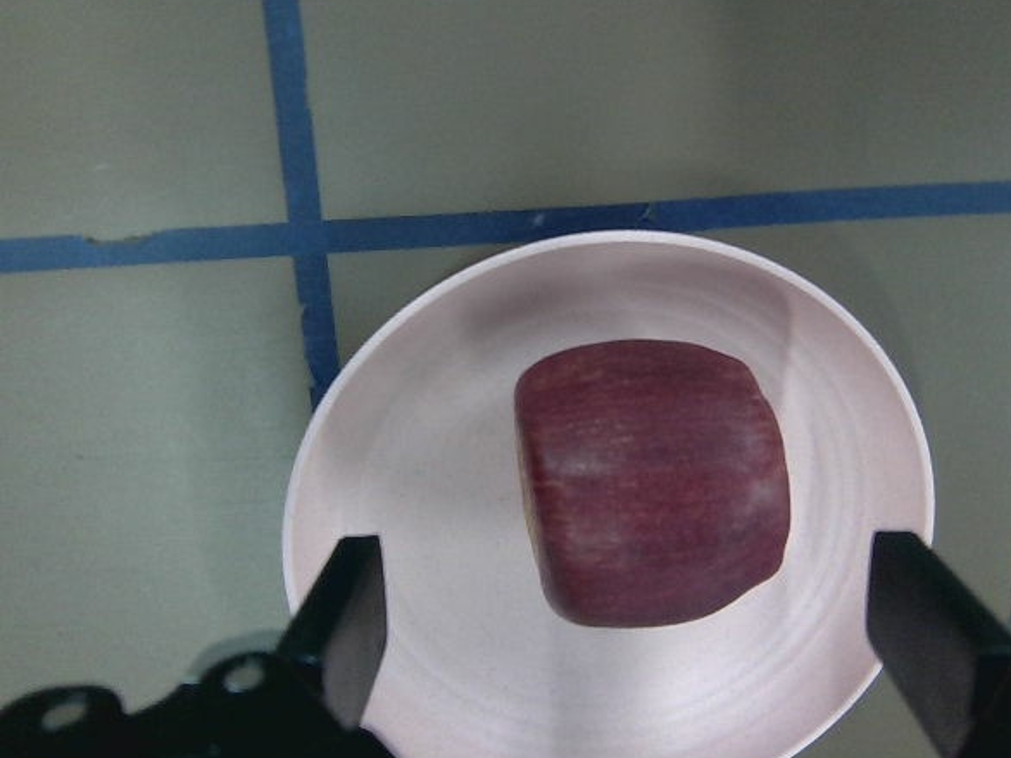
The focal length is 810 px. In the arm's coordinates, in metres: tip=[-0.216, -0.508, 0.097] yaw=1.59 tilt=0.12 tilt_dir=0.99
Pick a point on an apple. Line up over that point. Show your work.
Apple: at (651, 482)
Spot straight below the gripper: (608, 502)
Offset right in the picture ≈ 0.010 m
Offset up in the picture ≈ 0.004 m
Picture right, in the arm's axes = (cos(yaw), sin(yaw)) = (cos(1.59), sin(1.59)) = (-0.019, 1.000)
Picture up, in the arm's axes = (-sin(yaw), cos(yaw)) = (-1.000, -0.019)
Move = offset right × picture right + offset up × picture up = 0.010 × (-0.019, 1.000) + 0.004 × (-1.000, -0.019) = (-0.004, 0.010) m
Goal = tip + move = (-0.216, -0.508) + (-0.004, 0.010) = (-0.220, -0.498) m
Length of the move = √((-0.004)² + 0.010²) = 0.011 m
Lined up to begin with (within 0.02 m)? 0.011 < 0.02, so yes
